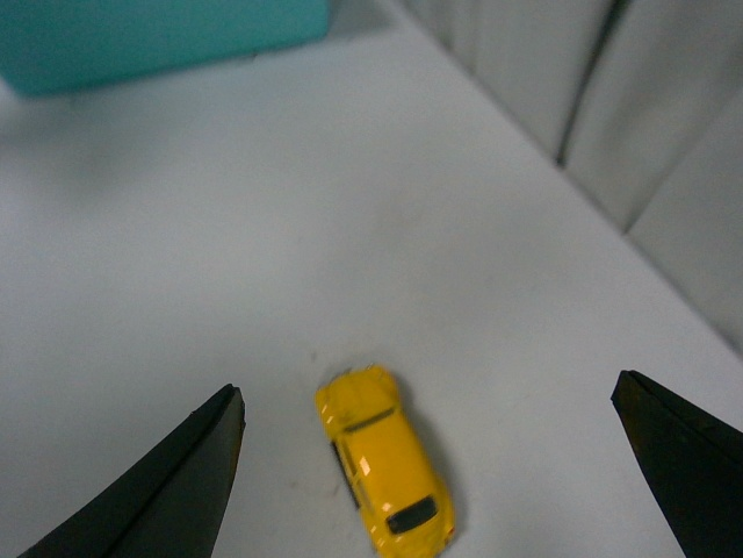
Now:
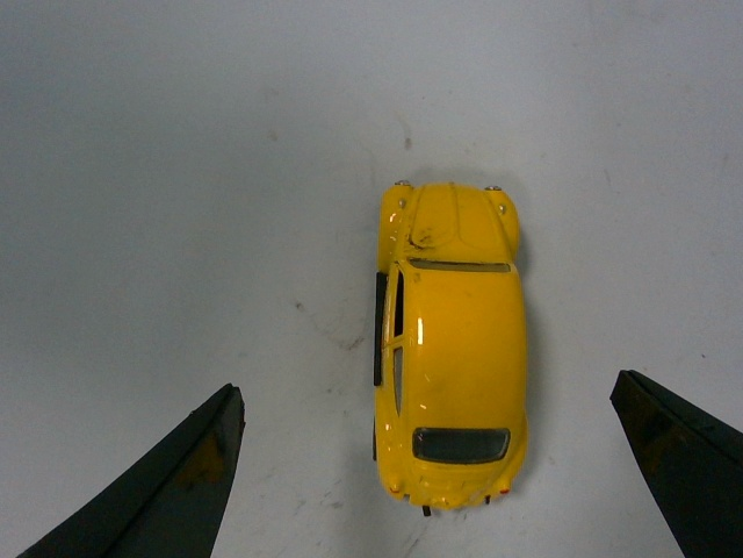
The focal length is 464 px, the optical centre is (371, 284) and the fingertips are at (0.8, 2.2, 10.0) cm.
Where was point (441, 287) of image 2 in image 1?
[365, 436]
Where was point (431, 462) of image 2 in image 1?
[403, 532]
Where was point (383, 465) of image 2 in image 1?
[382, 551]
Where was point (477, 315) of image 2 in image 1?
[389, 442]
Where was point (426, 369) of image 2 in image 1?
[376, 483]
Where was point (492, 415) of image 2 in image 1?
[420, 490]
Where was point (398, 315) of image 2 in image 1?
[350, 462]
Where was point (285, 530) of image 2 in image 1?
out of view
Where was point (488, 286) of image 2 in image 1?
[388, 424]
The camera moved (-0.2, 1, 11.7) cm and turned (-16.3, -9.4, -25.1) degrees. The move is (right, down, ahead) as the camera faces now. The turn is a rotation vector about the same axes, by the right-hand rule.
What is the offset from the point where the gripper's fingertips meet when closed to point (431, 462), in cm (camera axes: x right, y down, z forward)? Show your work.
In image 1: (403, 532)
Lens distortion: small
Corrected for the turn = (403, 532) rotated by (16.3, 9.4, 25.1) degrees = (400, 393)
Parallax in y = 393 - 462 = -69 px
Pixels from centre = 393 - 284 = 109 px
Depth = (focal length * move down - pixels from centre * move ahead) / parallax = (464 * 1 - 109 * 11.7) / (-69) = (464 - 1275.3) / (-69) = -811.3 / (-69) = 11.8 cm
Right of the camera = (x - centre x) * depth / focal length = (431 - 371) * 11.8 / 464 = 1.5 cm
Down from the camera = (y - centre y) * depth / focal length = (462 - 284) * 11.8 / 464 = 4.5 cm
From the fingertips = (right, down, depth) - fingertips = (1.5, 4.5, 11.8) - (0.8, 2.2, 10.0) = (0.7, 2.3, 1.8) cm
Between the fingers? no
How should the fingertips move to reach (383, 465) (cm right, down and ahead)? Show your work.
In image 1: (382, 551)
Lens distortion: small
Corrected for the turn = (382, 551) rotated by (16.3, 9.4, 25.1) degrees = (376, 397)
Parallax in y = 397 - 465 = -68 px
Pixels from centre = 397 - 284 = 113 px
Depth = (focal length * move down - pixels from centre * move ahead) / parallax = (464 * 1 - 113 * 11.7) / (-68) = (464 - 1322.1) / (-68) = -858.1 / (-68) = 12.6 cm
Right of the camera = (x - centre x) * depth / focal length = (383 - 371) * 12.6 / 464 = 0.3 cm
Down from the camera = (y - centre y) * depth / focal length = (465 - 284) * 12.6 / 464 = 4.9 cm
From the fingertips = (right, down, depth) - fingertips = (0.3, 4.9, 12.6) - (0.8, 2.2, 10.0) = (-0.5, 2.7, 2.6) cm
Between the fingers? no
